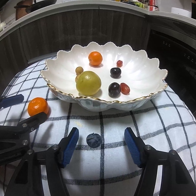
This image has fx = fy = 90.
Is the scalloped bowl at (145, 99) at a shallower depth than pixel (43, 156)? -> No.
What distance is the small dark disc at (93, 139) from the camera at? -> 12.1 cm.
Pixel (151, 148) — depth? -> 6.5 cm.
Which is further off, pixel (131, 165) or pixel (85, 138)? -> Pixel (85, 138).
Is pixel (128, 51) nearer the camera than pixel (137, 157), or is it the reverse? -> Pixel (137, 157).
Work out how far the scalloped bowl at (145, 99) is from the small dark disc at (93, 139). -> 8.8 cm.
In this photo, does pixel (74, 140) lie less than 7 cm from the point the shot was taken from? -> No.
